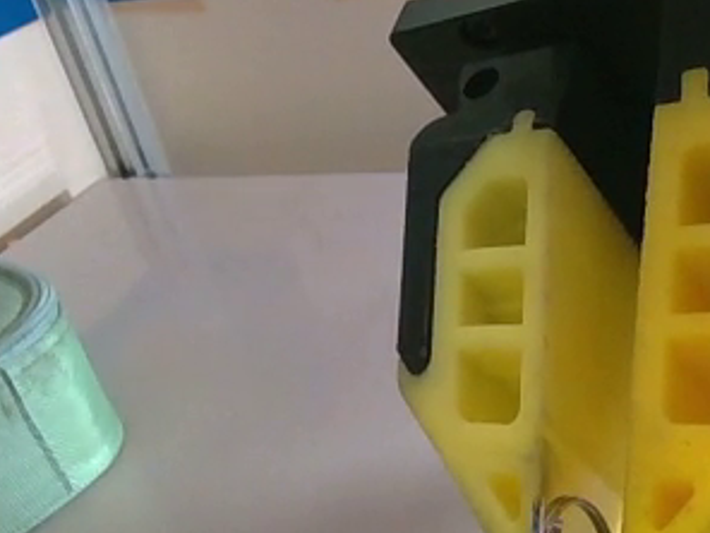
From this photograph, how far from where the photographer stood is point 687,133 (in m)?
0.110

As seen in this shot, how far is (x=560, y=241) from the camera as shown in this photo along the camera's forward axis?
12.4cm

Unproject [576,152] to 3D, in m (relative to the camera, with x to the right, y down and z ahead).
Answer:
(0.031, -0.016, 0.130)

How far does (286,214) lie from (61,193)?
259 mm

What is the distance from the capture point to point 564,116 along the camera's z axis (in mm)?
129

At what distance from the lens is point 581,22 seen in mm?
135

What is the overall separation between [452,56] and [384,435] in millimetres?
320

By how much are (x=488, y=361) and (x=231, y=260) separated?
0.536 m

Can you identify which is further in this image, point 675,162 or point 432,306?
point 432,306

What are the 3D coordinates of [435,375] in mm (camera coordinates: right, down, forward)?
(11, 15, 129)

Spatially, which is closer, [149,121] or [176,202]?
[176,202]

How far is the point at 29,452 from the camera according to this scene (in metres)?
0.447

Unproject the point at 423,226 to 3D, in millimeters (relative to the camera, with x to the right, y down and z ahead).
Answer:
(10, -6, 137)

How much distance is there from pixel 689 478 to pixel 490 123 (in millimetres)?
58

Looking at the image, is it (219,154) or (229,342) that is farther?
(219,154)

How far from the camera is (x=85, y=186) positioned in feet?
2.912

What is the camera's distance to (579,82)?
0.134 m

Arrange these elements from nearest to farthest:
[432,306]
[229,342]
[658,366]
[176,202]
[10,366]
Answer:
[658,366] → [432,306] → [10,366] → [229,342] → [176,202]

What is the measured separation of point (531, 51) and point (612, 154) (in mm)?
20

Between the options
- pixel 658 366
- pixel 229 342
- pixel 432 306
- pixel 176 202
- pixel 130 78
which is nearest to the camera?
pixel 658 366

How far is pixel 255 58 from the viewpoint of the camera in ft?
2.697

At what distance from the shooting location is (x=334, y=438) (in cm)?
45.8

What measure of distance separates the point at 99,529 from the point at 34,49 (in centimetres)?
51.2
